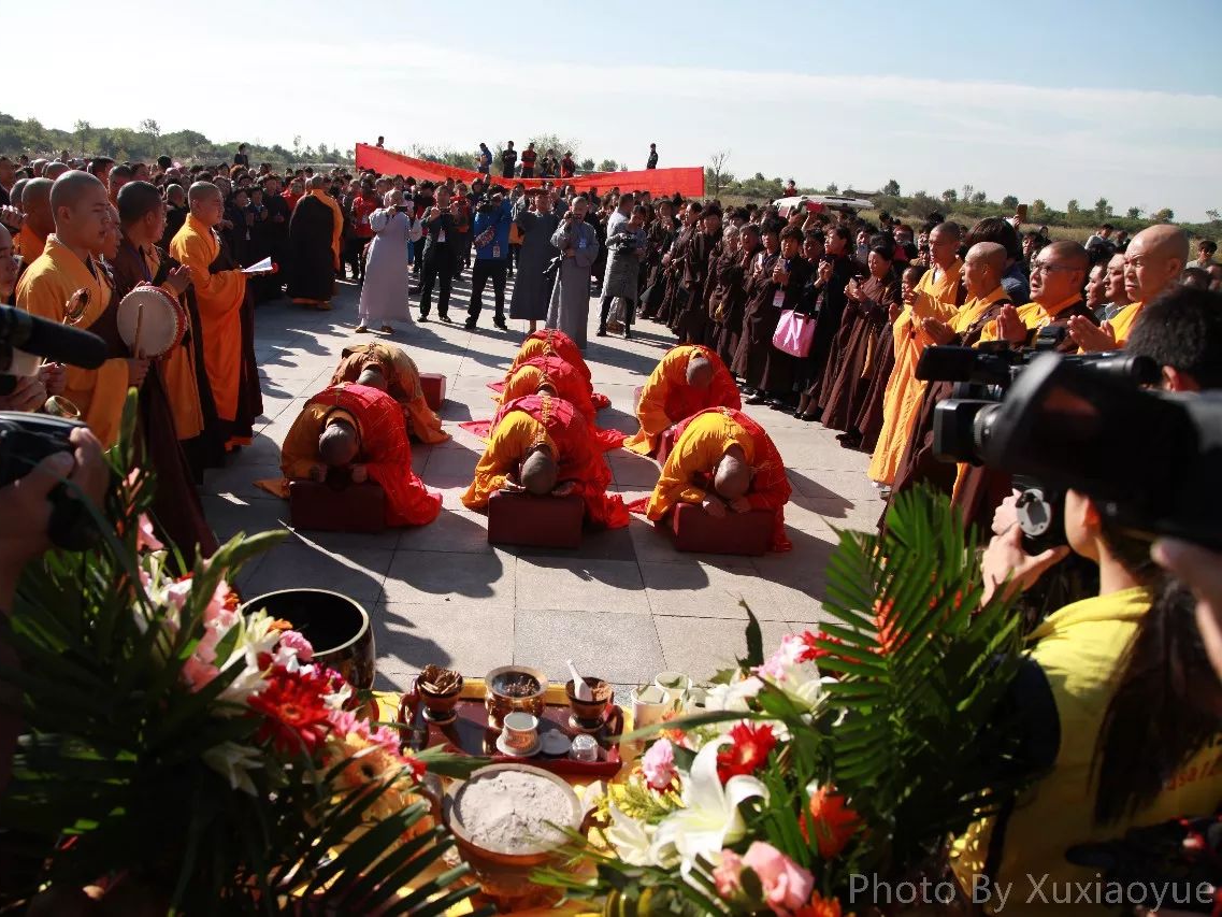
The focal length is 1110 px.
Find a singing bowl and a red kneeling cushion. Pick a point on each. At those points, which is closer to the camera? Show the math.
Singing bowl: at (327, 629), depth ≈ 237.7 cm
Red kneeling cushion: at (721, 530), depth ≈ 476.8 cm
Compare the depths: 237.7 < 476.8
Answer: singing bowl
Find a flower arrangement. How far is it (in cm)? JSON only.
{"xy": [824, 744], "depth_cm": 154.8}
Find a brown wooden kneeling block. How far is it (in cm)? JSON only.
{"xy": [534, 519], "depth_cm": 472.4}
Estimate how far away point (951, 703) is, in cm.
147.6
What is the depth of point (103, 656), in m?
1.38
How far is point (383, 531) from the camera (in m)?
4.84
